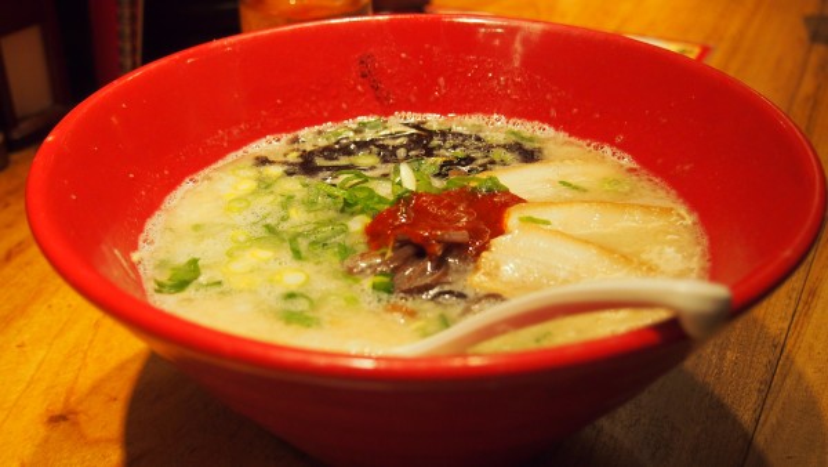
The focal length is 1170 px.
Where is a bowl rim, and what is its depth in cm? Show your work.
Pixel: (347, 362)
Edge pixels: (48, 257), (810, 246)
Size in the image = sqrt((810 - 48)^2 + (257 - 246)^2) = 762 px
Actual size ≈ 18.1 cm
Distance from the camera = focal length * actual size / size in the image = 1170 * 18.1 / 762 = 27.8 cm
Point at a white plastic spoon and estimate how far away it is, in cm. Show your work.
Pixel: (577, 300)
Edge pixels: (389, 353), (729, 292)
Size in the image = sqrt((729 - 389)^2 + (353 - 292)^2) = 345 px
Actual size ≈ 8.5 cm
Distance from the camera = focal length * actual size / size in the image = 1170 * 8.5 / 345 = 28.8 cm
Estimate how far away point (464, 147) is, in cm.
46.5
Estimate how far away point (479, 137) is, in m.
0.471
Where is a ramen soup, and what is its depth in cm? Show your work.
Pixel: (411, 231)
Edge pixels: (134, 256), (693, 218)
Size in the image = sqrt((693 - 134)^2 + (256 - 218)^2) = 560 px
Actual size ≈ 18.9 cm
Distance from the camera = focal length * actual size / size in the image = 1170 * 18.9 / 560 = 39.5 cm
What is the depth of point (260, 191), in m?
0.436
